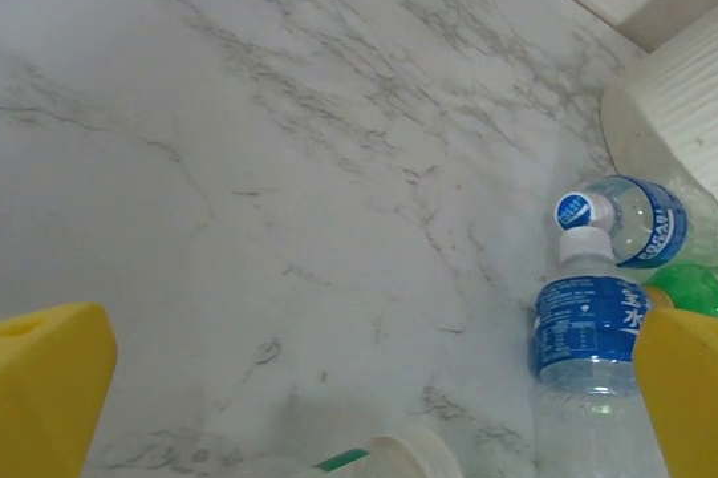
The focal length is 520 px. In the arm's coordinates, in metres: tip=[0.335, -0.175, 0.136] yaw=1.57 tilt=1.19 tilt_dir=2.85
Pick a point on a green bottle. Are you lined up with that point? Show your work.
Green bottle: pixel (714, 294)
Going straight down, the gripper lands at: (166, 413)
Gap right in the picture ≈ 0.328 m
Gap up in the picture ≈ 0.098 m
Picture right, in the arm's axes = (cos(yaw), sin(yaw)) = (cos(1.57), sin(1.57)) = (0.001, 1.000)
Picture up, in the arm's axes = (-sin(yaw), cos(yaw)) = (-1.000, 0.001)
Move = gap right × picture right + gap up × picture up = 0.328 × (0.001, 1.000) + 0.098 × (-1.000, 0.001) = (-0.098, 0.328) m
Goal = tip + move = (0.335, -0.175) + (-0.098, 0.328) = (0.237, 0.153) m
Length of the move = √((-0.098)² + 0.328²) = 0.342 m
Lined up (within 0.02 m)? 0.342 ≥ 0.02, so no
